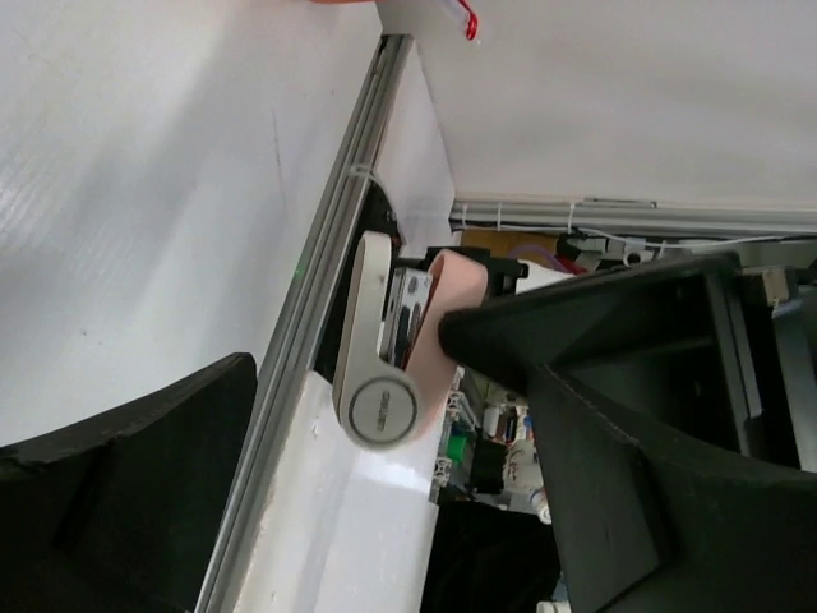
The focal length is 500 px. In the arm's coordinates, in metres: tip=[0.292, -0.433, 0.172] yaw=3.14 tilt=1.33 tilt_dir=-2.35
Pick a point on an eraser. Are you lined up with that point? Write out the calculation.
Eraser: at (383, 391)
Where the gripper would land if lowered straight down: (33, 335)
Offset right in the picture ≈ 0.011 m
Offset up in the picture ≈ -0.010 m
Picture right, in the arm's axes = (cos(yaw), sin(yaw)) = (cos(3.14), sin(3.14)) = (-1.000, 0.002)
Picture up, in the arm's axes = (-sin(yaw), cos(yaw)) = (-0.002, -1.000)
Move = offset right × picture right + offset up × picture up = 0.011 × (-1.000, 0.002) + (-0.010) × (-0.002, -1.000) = (-0.011, 0.010) m
Goal = tip + move = (0.292, -0.433) + (-0.011, 0.010) = (0.281, -0.423) m
Length of the move = √((-0.011)² + 0.010²) = 0.015 m
Lined up (within 0.02 m)? 0.015 < 0.02, so yes
